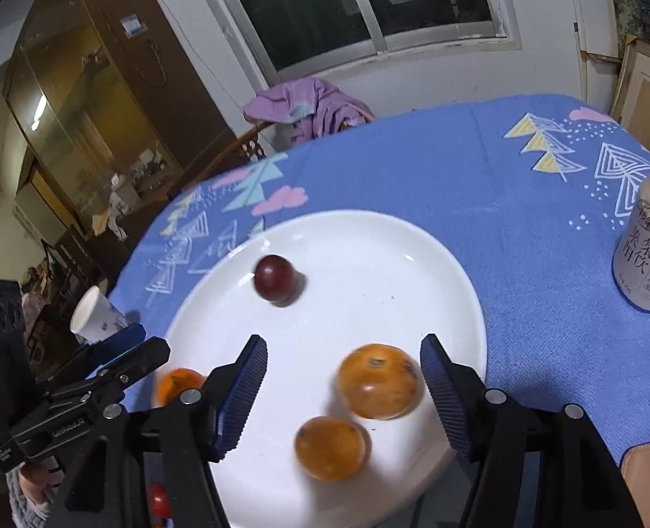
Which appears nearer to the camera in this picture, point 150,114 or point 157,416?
point 157,416

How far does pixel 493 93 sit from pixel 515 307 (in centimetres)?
117.6

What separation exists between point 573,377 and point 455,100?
120.6 centimetres

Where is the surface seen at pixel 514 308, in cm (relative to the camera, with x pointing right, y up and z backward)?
(12.9, -3.1, -16.6)

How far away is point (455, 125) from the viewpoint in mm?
332

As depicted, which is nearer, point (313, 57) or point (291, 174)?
point (291, 174)

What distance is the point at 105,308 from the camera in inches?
11.54

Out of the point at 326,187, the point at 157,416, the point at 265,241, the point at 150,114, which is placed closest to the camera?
the point at 157,416

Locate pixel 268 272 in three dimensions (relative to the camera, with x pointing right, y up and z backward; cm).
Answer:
(-4.4, -0.7, -22.4)

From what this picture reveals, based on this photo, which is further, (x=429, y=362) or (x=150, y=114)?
(x=150, y=114)

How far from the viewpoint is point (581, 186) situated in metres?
0.192

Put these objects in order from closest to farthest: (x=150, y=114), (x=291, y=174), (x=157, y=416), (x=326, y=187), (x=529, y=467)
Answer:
(x=157, y=416), (x=529, y=467), (x=326, y=187), (x=291, y=174), (x=150, y=114)

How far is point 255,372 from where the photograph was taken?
0.329ft

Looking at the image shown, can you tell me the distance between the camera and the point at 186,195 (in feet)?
1.927

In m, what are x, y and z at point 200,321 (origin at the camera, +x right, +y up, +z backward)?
(-0.120, -0.054, -0.258)

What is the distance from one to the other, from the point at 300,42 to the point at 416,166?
1206 mm

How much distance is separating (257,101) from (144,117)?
461 mm

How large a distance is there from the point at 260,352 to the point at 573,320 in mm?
194

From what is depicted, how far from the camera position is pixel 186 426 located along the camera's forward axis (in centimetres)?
6.2

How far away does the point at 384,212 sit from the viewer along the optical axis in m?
0.285

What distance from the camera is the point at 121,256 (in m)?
1.339

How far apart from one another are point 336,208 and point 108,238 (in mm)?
1514

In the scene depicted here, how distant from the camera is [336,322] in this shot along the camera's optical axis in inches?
8.49
